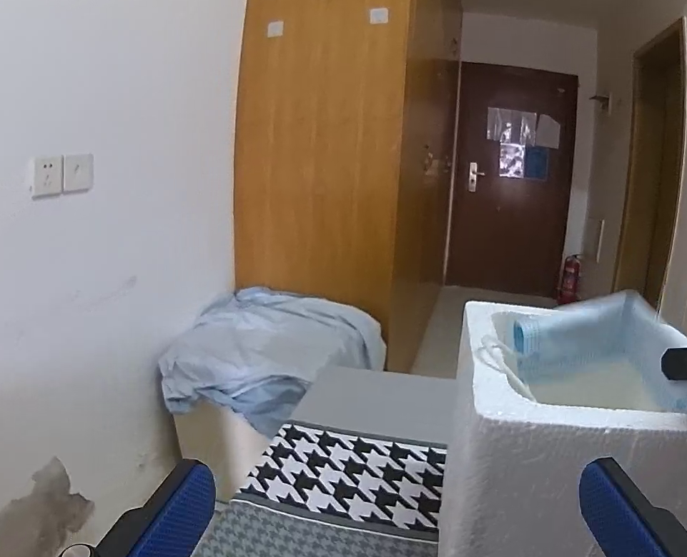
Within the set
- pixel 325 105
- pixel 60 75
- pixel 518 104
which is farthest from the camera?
pixel 518 104

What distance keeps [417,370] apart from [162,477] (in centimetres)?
141.7

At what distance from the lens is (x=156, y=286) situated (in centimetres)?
117.8

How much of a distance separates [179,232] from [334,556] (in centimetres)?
116.1

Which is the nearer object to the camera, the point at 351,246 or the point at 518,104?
the point at 351,246

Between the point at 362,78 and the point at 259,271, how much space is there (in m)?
0.759

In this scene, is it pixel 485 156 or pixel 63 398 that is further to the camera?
pixel 485 156

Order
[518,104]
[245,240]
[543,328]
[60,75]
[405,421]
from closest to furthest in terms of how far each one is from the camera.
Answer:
1. [543,328]
2. [405,421]
3. [60,75]
4. [245,240]
5. [518,104]

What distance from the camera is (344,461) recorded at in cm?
38.1

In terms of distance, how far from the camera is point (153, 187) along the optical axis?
1124mm

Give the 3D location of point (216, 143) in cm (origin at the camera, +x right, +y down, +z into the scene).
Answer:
(-42.9, -45.6, 138.3)

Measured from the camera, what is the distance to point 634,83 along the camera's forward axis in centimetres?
217.5

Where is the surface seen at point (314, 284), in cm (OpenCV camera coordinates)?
(-10.2, 2.0, 153.1)

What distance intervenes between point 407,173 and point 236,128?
62.6cm

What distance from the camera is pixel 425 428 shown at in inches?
17.09

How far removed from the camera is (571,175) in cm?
339.3

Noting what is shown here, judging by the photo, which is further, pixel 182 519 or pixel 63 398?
pixel 63 398

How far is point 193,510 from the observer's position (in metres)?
0.093

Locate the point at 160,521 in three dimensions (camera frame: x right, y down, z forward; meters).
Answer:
(-0.041, 0.050, 0.078)

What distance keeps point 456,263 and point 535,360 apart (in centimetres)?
369.0

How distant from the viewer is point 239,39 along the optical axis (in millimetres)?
1379

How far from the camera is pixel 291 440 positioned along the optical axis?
41.2 centimetres

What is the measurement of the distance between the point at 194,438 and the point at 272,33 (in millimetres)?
1340
